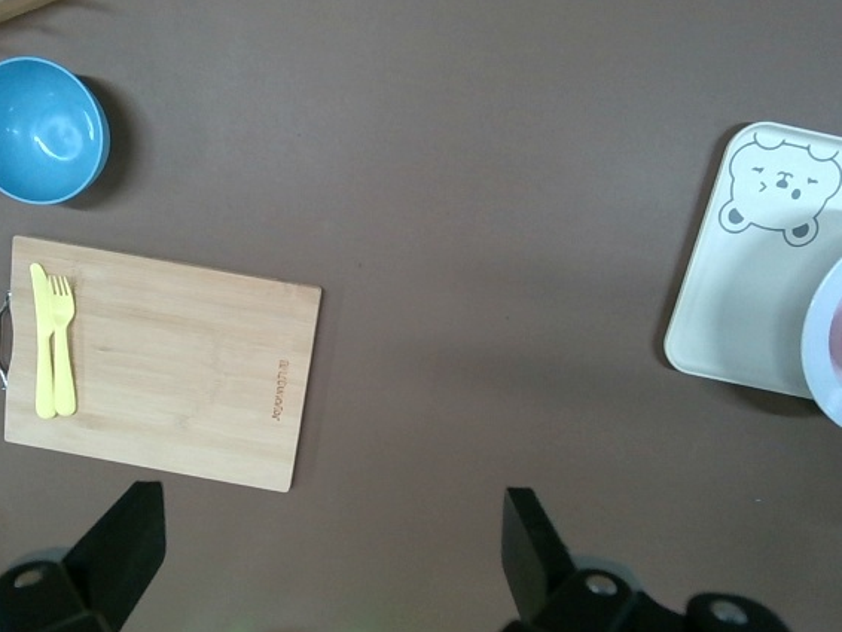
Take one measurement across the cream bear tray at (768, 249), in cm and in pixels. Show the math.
Physical size ≈ 27.0 cm
Edge pixels: (735, 383), (790, 127)
Size in pixels = √((790 − 735)² + (383 − 127)²) = 262 px
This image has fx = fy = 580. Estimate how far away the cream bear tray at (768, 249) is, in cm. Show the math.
Depth = focal length × physical size ÷ size in pixels = 580 × 27.0 ÷ 262 = 59.8 cm
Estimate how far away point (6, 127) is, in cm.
56.3
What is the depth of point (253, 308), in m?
0.611
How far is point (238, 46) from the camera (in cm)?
57.4
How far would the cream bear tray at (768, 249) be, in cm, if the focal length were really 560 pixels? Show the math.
Depth = focal length × physical size ÷ size in pixels = 560 × 27.0 ÷ 262 = 57.7 cm
